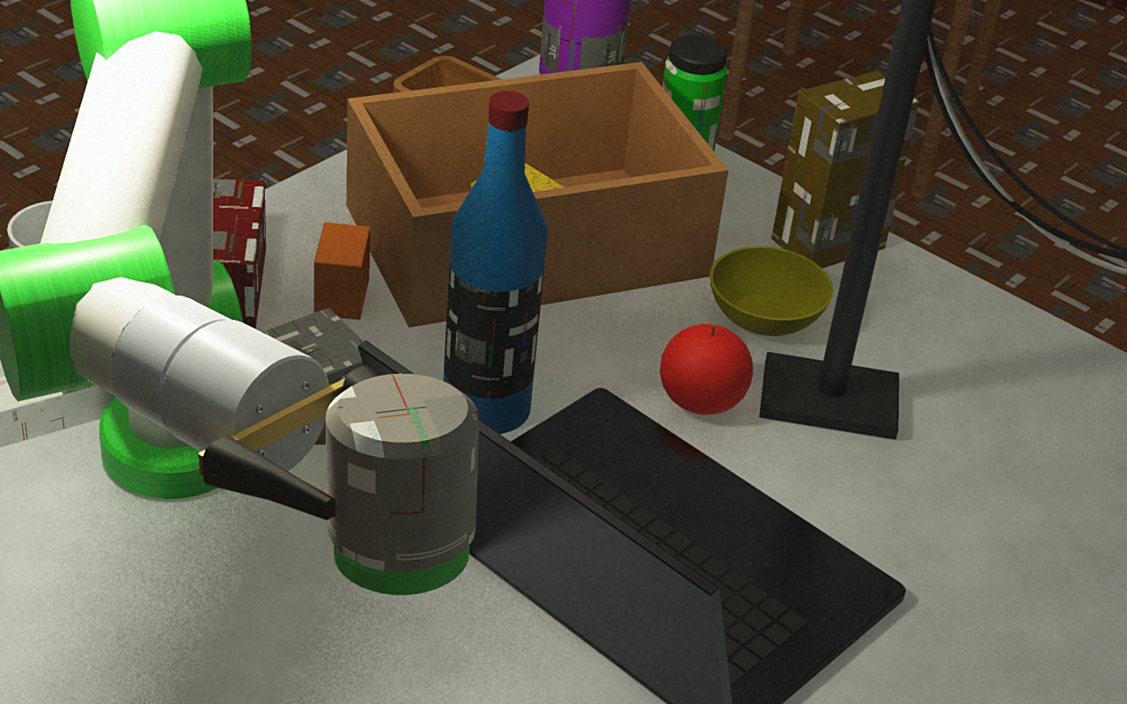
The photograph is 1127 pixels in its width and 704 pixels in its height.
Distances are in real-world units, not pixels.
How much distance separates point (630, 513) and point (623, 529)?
28.9cm

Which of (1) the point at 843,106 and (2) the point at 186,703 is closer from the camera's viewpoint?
(2) the point at 186,703

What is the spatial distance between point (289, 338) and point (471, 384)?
0.579 ft

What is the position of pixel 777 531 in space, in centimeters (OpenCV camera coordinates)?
(17.0, 14.2, 146.7)

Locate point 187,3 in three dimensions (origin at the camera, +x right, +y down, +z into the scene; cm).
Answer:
(-24.2, -22.4, 118.9)

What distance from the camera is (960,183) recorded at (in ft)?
11.328

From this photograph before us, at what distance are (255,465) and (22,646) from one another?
0.455 meters

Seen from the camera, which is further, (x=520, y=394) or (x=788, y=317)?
(x=788, y=317)

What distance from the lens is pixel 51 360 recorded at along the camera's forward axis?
1070mm

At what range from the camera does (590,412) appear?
1.562 metres

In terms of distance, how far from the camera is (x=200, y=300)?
1.370 m

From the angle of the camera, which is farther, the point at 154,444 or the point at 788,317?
the point at 788,317

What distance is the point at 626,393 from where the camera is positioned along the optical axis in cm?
160.4

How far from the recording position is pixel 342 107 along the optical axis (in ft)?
11.418

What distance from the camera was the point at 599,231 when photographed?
166.4 centimetres

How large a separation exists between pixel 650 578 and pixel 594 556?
2.31 inches

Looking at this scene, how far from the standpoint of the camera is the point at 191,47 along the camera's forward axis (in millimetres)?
1195

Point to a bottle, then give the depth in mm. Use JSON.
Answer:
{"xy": [497, 276], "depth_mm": 1444}

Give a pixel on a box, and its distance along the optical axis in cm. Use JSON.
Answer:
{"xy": [831, 167], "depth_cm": 169.5}
